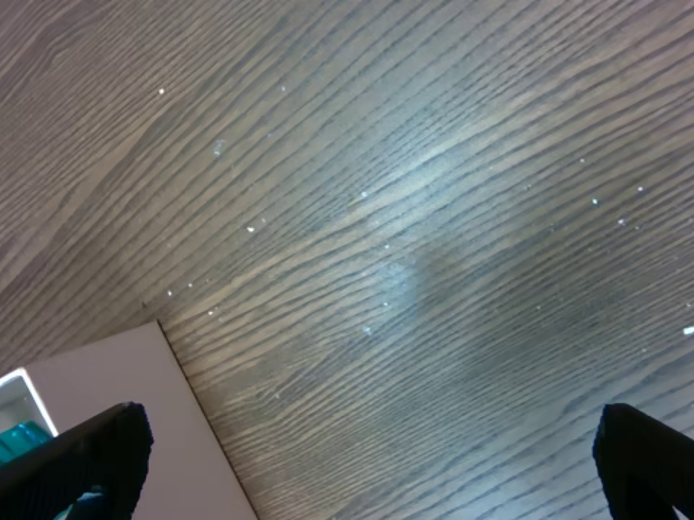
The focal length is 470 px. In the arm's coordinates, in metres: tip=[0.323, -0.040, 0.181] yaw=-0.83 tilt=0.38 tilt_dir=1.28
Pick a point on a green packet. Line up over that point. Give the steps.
Green packet: at (12, 442)
Spot straight below the gripper: (432, 284)
Gap right in the image ≈ -0.296 m
Gap up in the image ≈ -0.124 m
Image right, in the arm's axes = (cos(yaw), sin(yaw)) = (cos(-0.83), sin(-0.83)) = (0.675, -0.738)
Image up, in the arm's axes = (-sin(yaw), cos(yaw)) = (0.738, 0.675)
Move = gap right · image right + gap up · image up = -0.296 · (0.675, -0.738) + (-0.124) · (0.738, 0.675) = (-0.291, 0.135) m
New position = tip + move = (0.323, -0.040) + (-0.291, 0.135) = (0.032, 0.095) m
Distance to move = √((-0.291)² + 0.135²) = 0.321 m
Lined up before the move (within 0.02 m)? 0.321 ≥ 0.02, so no
